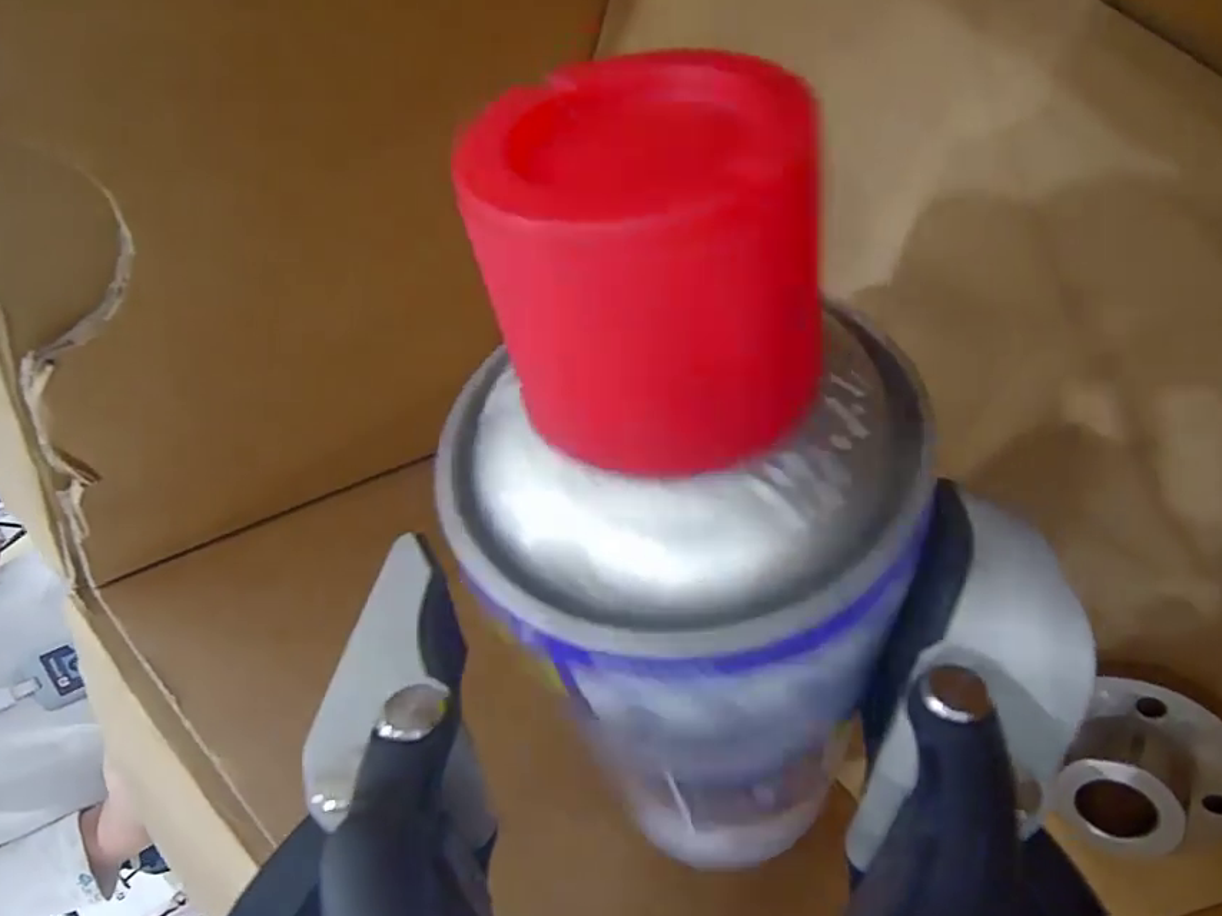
- est. distance the metal flange at pixel (1145,790) to the red cap at pixel (643,246): 7 in.
- far object the red cap at pixel (643,246) vs the metal flange at pixel (1145,790): The metal flange.
